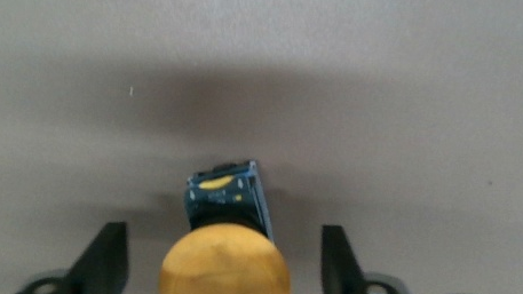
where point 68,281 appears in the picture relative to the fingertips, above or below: below
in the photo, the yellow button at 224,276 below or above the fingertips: below
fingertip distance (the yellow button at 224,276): 35 mm
